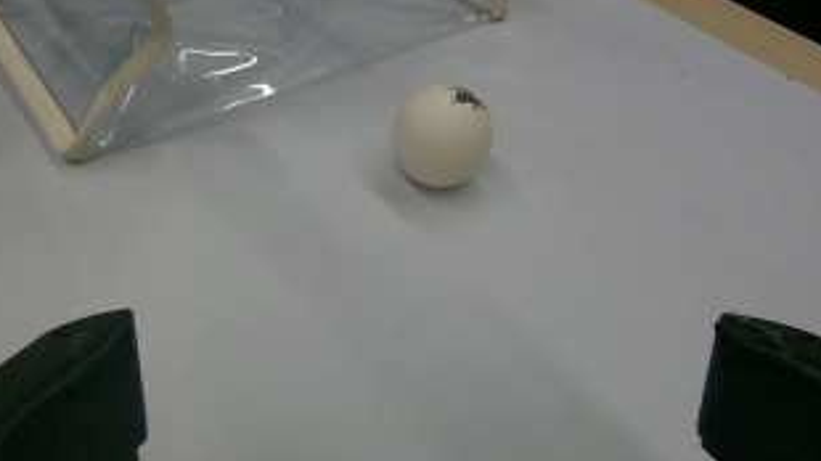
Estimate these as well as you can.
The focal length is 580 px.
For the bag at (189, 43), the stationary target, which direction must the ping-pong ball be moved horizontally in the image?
left
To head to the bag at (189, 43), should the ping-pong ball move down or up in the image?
up
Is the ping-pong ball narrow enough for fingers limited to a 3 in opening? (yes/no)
yes
